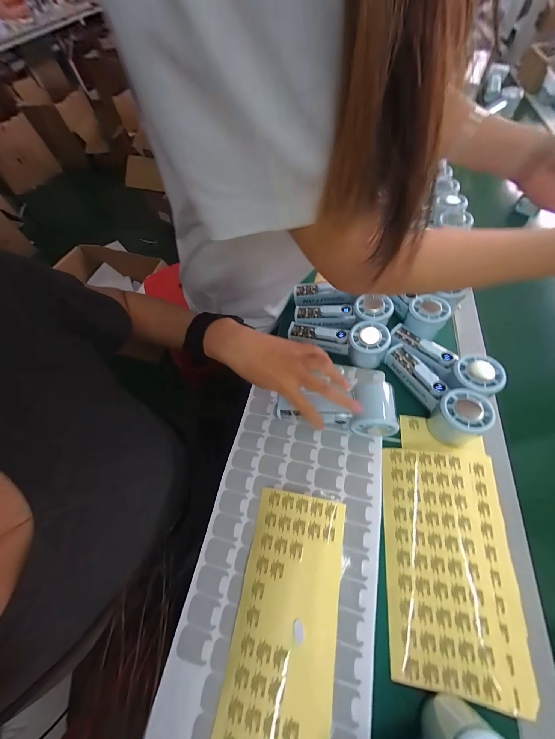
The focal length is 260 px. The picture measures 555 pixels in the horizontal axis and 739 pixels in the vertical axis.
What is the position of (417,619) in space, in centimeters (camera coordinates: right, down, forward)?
(14.4, 25.7, 26.5)

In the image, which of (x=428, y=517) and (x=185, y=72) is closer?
(x=185, y=72)

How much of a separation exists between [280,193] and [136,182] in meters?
1.817

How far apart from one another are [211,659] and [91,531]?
0.313 metres

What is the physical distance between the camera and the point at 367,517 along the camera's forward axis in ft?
0.990

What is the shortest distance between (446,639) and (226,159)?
0.452 meters

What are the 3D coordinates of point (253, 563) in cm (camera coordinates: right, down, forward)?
(-2.7, 21.8, 29.0)

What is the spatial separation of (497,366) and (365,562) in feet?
0.963

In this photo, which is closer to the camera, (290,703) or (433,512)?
(290,703)

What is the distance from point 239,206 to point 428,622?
0.422 m

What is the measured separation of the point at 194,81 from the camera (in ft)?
0.433

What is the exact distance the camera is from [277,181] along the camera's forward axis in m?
0.163

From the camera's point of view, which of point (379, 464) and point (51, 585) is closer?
point (379, 464)

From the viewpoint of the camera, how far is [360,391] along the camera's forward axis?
333 mm

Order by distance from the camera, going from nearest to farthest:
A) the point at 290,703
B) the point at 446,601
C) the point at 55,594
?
the point at 290,703, the point at 446,601, the point at 55,594

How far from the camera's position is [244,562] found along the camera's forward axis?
11.58 inches

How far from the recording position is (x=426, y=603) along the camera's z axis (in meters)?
0.269

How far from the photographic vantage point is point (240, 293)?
0.382 m

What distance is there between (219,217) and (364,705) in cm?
43.9

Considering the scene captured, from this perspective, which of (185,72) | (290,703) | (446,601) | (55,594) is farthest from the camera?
(55,594)

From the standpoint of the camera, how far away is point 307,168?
15.3cm

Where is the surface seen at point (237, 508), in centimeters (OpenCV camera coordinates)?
(-4.9, 17.4, 32.2)

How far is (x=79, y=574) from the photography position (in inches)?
15.66
